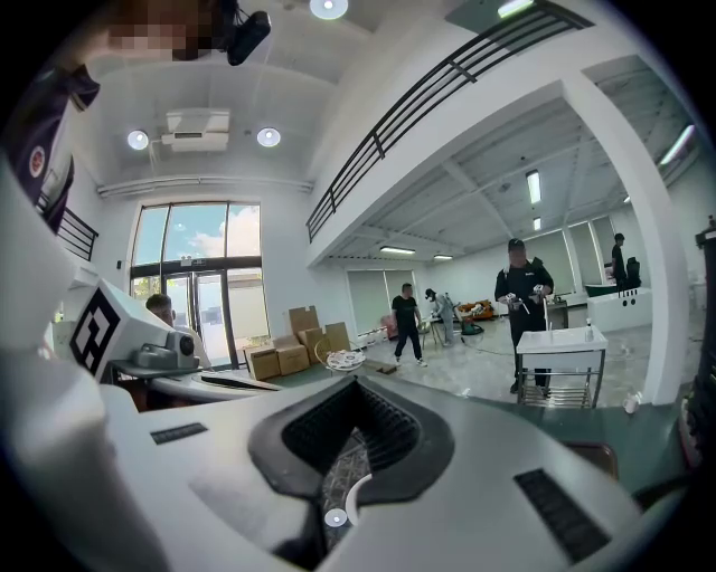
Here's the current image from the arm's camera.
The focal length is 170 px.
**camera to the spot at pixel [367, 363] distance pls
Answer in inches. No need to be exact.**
~120 in

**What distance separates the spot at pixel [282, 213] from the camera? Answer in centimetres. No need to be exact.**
~398 cm

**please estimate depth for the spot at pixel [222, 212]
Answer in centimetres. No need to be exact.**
~334 cm

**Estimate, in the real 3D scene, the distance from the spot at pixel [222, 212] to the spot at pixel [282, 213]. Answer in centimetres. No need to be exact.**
~158 cm

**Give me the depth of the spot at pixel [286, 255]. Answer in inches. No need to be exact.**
~155 in

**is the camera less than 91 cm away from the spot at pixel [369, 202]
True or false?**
false

